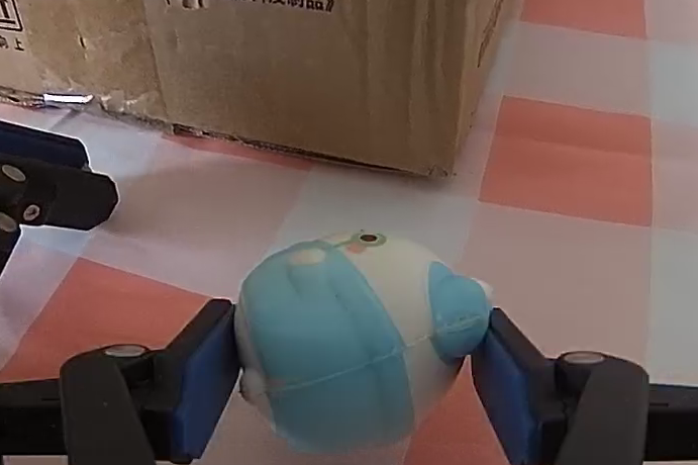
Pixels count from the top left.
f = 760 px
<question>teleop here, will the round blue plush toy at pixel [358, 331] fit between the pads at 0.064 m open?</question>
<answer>yes</answer>
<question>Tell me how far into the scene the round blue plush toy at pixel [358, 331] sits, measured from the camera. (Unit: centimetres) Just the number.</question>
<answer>13.1</answer>
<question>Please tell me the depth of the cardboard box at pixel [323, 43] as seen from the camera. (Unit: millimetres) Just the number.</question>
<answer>212</answer>
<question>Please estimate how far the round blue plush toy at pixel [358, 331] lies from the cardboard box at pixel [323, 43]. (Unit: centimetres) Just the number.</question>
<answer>10.2</answer>
